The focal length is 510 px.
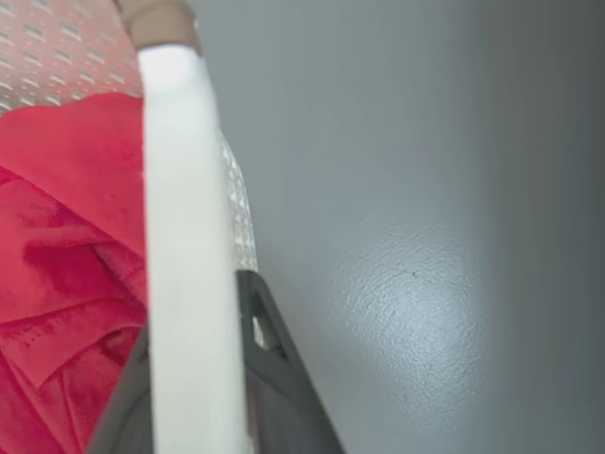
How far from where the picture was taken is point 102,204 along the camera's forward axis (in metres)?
0.14

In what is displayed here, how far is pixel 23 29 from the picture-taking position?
0.13 metres

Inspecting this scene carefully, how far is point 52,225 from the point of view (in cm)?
13.4

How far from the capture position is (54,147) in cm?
14.1

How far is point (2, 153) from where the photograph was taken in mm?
135

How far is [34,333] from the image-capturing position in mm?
128

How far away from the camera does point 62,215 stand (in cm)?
13.7
